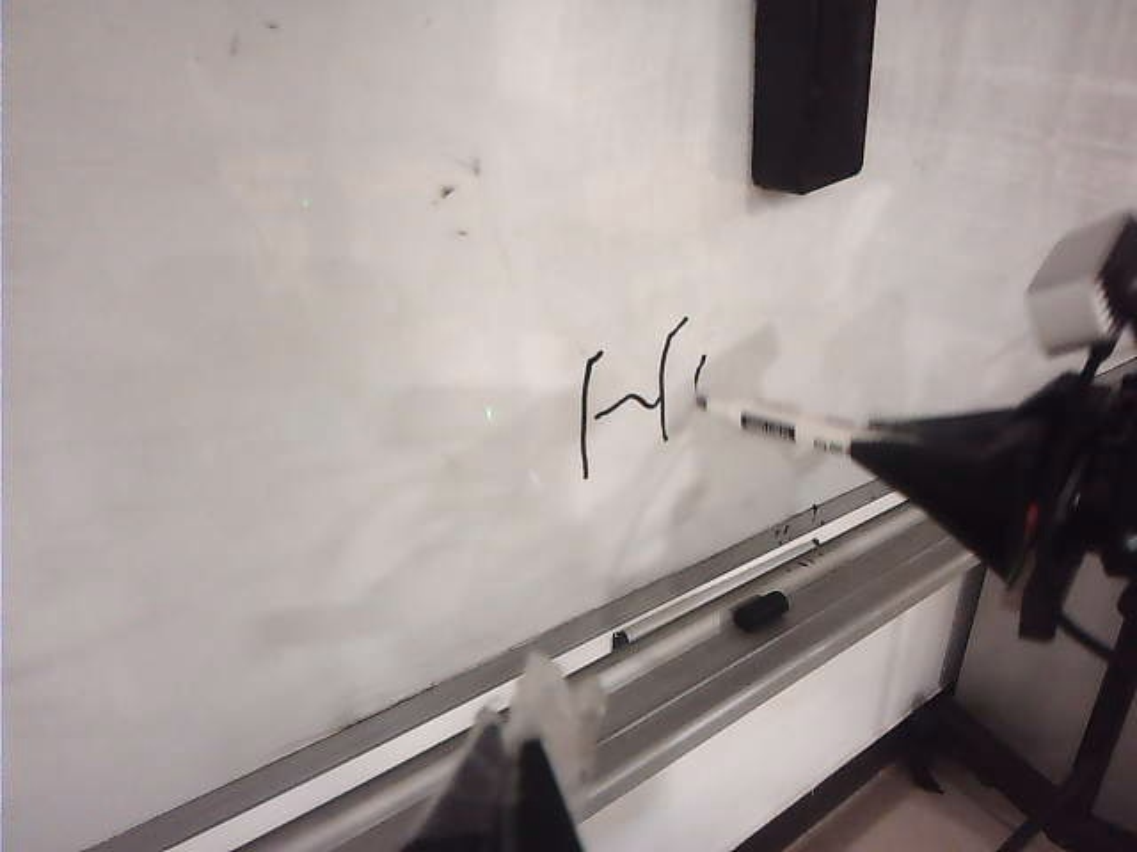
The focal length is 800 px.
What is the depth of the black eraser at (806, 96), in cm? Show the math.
True size ≈ 5.3 cm
Edge pixels: (751, 95), (867, 98)
Size in the image = √((867 - 751)² + (98 - 95)²) = 116 px
Depth = focal length × true size / size in the image = 800 × 5.3 / 116 = 36.6 cm
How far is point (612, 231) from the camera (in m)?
0.341
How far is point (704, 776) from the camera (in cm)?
118.0
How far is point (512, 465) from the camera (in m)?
0.357
